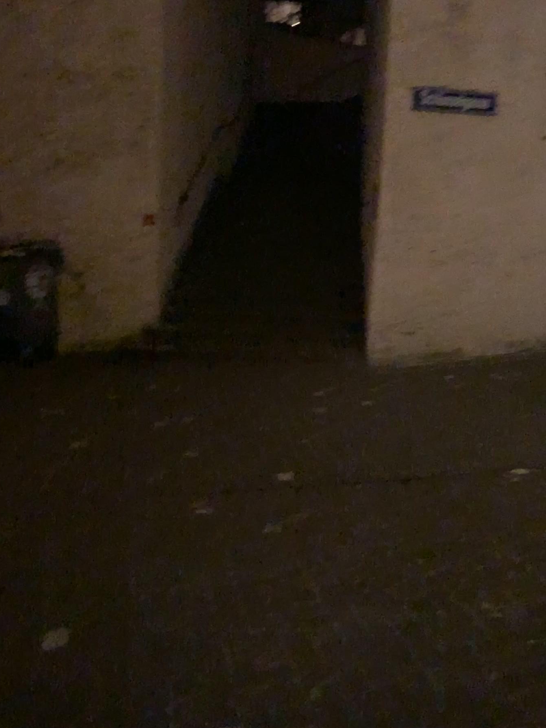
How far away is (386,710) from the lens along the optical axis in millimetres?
2020

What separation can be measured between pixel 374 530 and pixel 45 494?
1.95 meters

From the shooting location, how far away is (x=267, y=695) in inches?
81.8

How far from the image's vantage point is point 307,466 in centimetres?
435

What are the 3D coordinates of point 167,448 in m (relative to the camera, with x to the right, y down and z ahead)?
(-0.76, 0.61, 4.66)

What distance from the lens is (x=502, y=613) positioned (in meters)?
2.57

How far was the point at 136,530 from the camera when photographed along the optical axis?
11.1 ft

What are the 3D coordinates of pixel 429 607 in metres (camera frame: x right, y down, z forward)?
(0.63, 0.98, 2.62)

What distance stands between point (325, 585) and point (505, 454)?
2.15m

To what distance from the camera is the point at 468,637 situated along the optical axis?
7.94ft

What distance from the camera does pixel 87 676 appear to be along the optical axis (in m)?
2.17

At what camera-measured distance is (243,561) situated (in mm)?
3030

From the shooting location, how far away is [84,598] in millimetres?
2688

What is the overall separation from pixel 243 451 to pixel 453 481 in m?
1.47

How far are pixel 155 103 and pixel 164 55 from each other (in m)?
0.20

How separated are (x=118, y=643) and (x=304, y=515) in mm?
1415

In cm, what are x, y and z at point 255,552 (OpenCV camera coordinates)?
(-8, 90, 312)

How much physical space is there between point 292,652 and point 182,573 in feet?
2.51
